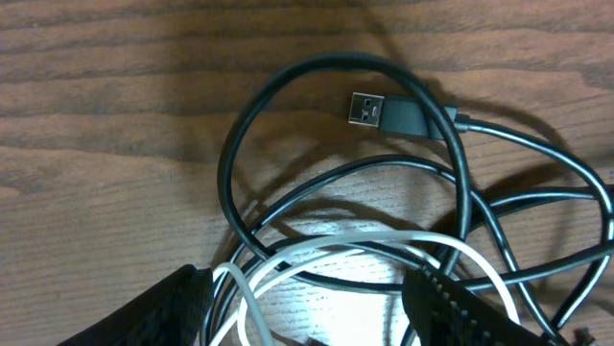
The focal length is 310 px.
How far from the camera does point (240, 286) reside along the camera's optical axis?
110 mm

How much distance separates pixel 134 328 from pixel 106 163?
0.299ft

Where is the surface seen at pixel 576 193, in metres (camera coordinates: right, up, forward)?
(0.112, -0.008, 0.129)

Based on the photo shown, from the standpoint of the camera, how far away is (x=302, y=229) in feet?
0.457

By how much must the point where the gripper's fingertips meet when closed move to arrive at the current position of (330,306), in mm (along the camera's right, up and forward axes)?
(11, -30, 54)

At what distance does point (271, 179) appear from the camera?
134 millimetres

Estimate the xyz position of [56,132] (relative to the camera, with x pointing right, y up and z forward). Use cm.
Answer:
(-10.4, 1.7, 12.6)

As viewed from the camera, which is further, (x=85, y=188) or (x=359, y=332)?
(x=359, y=332)

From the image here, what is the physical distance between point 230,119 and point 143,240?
0.067m

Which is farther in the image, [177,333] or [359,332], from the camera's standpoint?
[359,332]

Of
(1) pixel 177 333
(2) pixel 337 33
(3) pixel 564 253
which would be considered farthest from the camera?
(3) pixel 564 253

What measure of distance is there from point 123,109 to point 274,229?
8.0 centimetres

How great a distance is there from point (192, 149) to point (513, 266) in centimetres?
14.6

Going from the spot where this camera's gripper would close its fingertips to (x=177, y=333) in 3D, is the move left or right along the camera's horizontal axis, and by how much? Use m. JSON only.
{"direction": "left", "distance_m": 0.033}

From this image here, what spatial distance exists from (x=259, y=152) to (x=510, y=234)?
0.121m

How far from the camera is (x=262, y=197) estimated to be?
136 millimetres

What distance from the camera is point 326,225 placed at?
139mm

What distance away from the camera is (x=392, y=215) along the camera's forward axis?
0.458 ft

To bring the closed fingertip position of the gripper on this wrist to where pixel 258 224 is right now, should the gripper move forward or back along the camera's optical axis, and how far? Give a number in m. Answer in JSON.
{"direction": "forward", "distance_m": 0.035}

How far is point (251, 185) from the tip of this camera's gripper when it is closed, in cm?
5.4

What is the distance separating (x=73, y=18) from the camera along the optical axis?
4.60 inches

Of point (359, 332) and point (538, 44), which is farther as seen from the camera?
point (359, 332)

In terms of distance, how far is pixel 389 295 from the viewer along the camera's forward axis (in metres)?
0.149

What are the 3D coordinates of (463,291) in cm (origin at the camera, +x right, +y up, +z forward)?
(3.8, -2.9, 7.6)

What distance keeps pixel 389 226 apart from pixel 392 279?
2.7 centimetres

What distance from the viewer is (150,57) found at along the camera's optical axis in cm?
12.1

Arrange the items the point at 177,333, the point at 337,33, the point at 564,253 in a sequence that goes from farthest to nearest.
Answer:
the point at 564,253
the point at 337,33
the point at 177,333
